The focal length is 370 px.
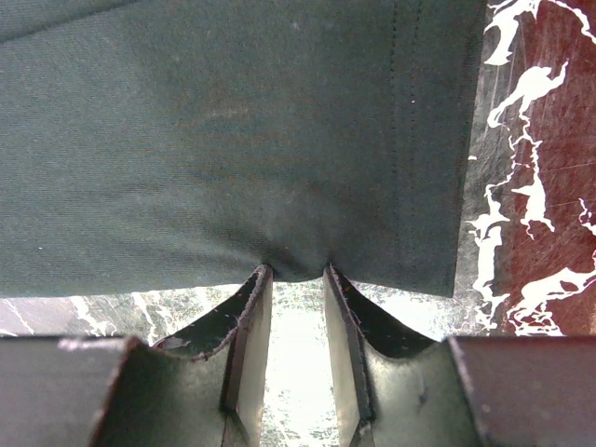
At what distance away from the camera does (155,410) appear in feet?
0.136

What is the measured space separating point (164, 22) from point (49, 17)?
3.9 cm

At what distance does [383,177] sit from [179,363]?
0.101 m

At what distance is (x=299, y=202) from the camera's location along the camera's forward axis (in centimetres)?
13.7

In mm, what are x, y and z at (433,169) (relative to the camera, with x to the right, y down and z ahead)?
(45, -19, 123)

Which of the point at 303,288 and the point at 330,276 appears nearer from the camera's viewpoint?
the point at 330,276

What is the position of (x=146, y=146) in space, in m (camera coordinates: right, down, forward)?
(-0.057, -0.030, 0.134)

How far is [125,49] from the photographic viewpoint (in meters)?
0.117

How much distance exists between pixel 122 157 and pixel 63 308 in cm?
10.1

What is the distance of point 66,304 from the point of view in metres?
0.185

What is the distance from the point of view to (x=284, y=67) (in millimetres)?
114

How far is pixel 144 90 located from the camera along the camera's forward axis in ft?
0.404

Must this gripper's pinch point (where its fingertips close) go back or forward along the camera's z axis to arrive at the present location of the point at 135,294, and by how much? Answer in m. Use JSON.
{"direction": "forward", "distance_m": 0.026}

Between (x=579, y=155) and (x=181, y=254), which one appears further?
(x=181, y=254)

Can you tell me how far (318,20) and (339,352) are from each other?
0.095 meters

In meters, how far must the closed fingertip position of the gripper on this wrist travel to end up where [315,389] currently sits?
0.078

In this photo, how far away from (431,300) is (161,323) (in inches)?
5.08

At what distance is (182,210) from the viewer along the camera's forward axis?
5.67 inches

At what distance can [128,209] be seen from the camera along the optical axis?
0.147 metres

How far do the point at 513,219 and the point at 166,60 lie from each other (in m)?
0.130

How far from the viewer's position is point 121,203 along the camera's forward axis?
0.146 meters

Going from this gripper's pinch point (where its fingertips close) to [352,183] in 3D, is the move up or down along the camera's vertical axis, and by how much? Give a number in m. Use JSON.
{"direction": "up", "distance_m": 0.035}

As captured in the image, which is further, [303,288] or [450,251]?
[303,288]

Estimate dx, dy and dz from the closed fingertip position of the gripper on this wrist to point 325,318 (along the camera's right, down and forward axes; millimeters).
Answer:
(12, 21, 15)

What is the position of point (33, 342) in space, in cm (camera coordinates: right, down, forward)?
(-2.5, 1.1, 3.4)
